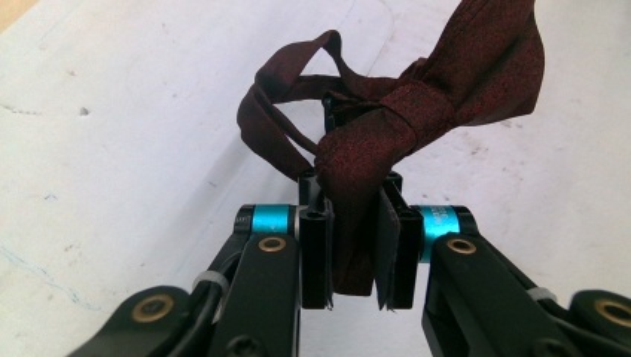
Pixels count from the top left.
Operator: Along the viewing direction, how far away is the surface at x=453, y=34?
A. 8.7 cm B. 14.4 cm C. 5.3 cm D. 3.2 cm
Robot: A. 8.7 cm
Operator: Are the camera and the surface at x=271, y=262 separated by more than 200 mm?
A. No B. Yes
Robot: A. No
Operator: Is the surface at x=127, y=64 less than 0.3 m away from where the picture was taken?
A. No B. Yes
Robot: B. Yes
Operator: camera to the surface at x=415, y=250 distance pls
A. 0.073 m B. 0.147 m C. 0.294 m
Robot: A. 0.073 m
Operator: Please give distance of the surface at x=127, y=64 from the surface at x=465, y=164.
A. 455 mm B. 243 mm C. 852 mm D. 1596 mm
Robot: B. 243 mm
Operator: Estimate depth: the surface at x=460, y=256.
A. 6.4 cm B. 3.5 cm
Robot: A. 6.4 cm
